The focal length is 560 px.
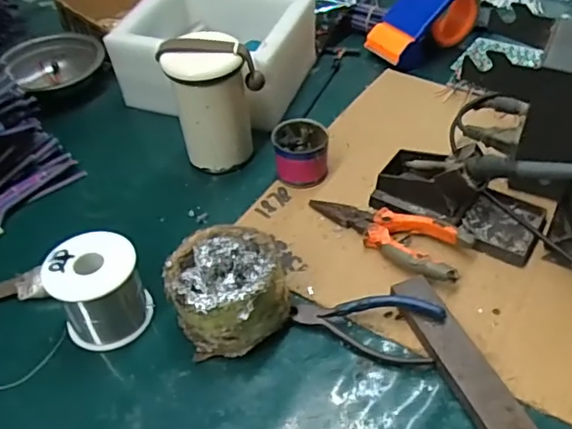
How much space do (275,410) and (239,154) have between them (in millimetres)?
281

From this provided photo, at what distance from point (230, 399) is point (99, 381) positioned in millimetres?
105

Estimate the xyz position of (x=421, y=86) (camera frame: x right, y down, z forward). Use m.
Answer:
(0.164, -0.154, 0.669)

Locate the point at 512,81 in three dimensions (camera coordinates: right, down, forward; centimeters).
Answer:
(19.3, -11.3, 46.8)

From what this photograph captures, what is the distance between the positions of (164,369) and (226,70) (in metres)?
0.272

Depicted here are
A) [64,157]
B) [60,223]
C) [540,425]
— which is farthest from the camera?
[64,157]

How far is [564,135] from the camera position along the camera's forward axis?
0.448 m

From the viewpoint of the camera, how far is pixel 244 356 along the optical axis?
43.8 cm

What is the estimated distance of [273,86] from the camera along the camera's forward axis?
2.006 ft

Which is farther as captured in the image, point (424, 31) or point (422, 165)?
point (424, 31)

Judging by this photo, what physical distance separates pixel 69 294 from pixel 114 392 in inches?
3.21

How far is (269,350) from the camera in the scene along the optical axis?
1.450 ft

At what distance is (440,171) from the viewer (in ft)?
1.643

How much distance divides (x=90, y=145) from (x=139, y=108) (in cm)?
8.1

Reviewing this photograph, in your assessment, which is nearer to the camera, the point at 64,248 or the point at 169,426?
the point at 169,426

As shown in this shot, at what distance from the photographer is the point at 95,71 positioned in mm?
765

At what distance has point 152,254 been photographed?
0.510 meters

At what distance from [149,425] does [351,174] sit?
0.306m

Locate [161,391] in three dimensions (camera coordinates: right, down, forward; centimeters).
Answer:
(-9.3, 13.2, 42.4)

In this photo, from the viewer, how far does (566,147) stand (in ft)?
1.469

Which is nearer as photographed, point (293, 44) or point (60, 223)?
point (60, 223)

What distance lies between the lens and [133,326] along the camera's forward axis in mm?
461

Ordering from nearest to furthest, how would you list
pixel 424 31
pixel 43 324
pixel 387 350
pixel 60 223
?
pixel 387 350
pixel 43 324
pixel 60 223
pixel 424 31
